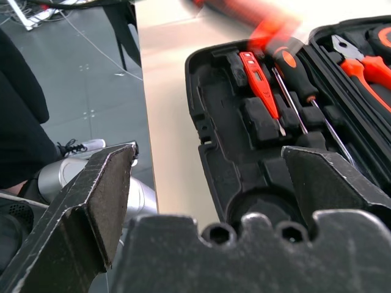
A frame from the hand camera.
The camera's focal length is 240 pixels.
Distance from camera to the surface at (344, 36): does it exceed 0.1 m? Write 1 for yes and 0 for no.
1

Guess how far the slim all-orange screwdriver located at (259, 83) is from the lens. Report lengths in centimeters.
25.6 cm

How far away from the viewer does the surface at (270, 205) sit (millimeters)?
185 mm

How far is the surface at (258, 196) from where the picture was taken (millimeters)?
191 mm

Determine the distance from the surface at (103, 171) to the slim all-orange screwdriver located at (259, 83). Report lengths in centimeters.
22.2 cm

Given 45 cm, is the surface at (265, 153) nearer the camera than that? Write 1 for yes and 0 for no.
1

